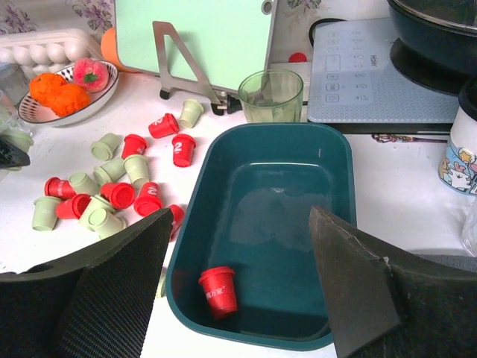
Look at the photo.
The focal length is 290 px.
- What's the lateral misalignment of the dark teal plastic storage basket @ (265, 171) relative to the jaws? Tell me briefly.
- It comes to 0.039m right.
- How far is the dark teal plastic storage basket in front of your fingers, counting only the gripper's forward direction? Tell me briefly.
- Still 0.181m.
